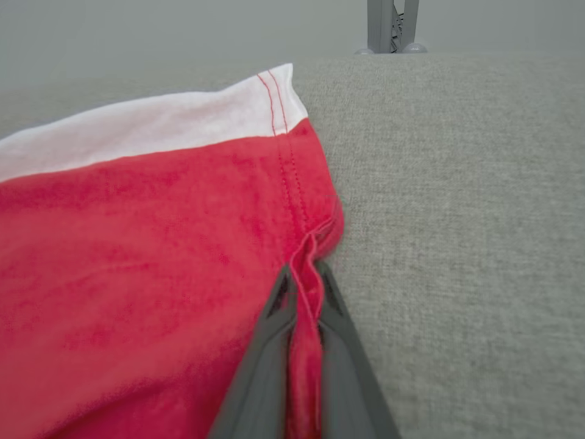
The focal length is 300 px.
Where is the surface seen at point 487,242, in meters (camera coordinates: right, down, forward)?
(0.075, 0.009, 0.113)

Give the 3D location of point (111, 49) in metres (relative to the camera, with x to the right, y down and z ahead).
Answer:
(-0.311, -0.292, 0.513)

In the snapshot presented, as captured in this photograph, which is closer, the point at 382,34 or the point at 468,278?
the point at 468,278

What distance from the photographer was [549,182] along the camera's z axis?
5.06 inches

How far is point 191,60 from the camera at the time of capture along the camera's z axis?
490 mm

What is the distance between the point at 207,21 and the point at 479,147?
1.445 feet

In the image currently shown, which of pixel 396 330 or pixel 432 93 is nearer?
pixel 396 330

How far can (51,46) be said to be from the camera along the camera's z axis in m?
0.540

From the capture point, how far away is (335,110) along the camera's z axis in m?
0.181

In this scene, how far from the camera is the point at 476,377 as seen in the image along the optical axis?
8.6cm

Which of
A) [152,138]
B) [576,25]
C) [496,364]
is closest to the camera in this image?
[496,364]

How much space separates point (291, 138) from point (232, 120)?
0.044 m

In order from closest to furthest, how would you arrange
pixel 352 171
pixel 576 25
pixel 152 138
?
pixel 352 171, pixel 152 138, pixel 576 25

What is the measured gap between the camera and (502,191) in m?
0.128

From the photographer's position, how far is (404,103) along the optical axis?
177 mm

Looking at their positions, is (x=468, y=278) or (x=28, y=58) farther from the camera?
(x=28, y=58)

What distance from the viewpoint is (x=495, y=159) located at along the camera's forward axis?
0.141 m

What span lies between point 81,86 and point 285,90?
0.213 metres

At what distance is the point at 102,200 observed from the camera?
0.490 ft

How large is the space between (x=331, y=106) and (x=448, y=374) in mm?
151

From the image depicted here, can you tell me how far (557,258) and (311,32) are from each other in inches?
16.50

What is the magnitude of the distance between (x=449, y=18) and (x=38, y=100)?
0.457m

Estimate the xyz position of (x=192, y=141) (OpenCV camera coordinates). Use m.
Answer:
(-0.057, -0.045, 0.174)
